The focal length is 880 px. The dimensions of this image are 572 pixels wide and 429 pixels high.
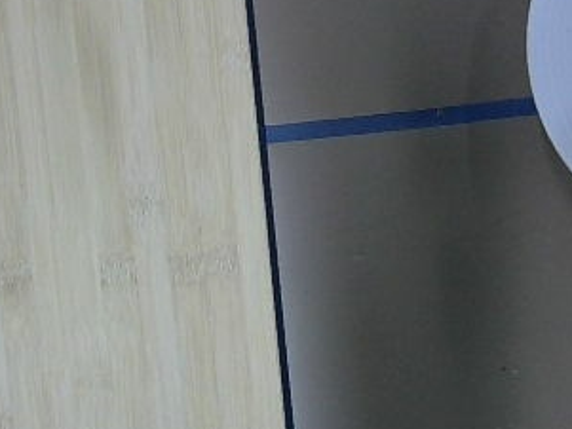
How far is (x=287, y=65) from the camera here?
48.2cm

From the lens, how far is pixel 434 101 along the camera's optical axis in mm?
485

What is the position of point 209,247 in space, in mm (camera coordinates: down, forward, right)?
(18, 487, -42)

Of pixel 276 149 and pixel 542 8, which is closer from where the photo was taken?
pixel 542 8

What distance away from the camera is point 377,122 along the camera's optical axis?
486mm

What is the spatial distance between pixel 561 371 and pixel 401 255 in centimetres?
11.3

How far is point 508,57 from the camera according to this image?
0.483m

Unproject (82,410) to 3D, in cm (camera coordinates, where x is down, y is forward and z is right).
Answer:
(11.1, 49.6, -11.5)

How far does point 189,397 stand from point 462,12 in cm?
26.2

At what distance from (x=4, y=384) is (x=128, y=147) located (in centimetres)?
15.1

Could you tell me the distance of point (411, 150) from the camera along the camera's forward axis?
48.8cm

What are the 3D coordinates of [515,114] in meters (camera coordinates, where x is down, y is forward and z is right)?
(-0.055, 0.486, 0.127)

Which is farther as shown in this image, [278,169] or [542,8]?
[278,169]

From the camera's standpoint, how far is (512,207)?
0.491 metres

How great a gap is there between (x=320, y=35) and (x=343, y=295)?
0.475 ft

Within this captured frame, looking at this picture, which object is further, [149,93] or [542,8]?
[149,93]

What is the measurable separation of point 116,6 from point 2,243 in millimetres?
144

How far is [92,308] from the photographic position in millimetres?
490

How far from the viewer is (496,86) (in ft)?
1.591

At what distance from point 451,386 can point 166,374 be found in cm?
16.2

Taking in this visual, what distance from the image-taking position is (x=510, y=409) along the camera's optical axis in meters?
0.503
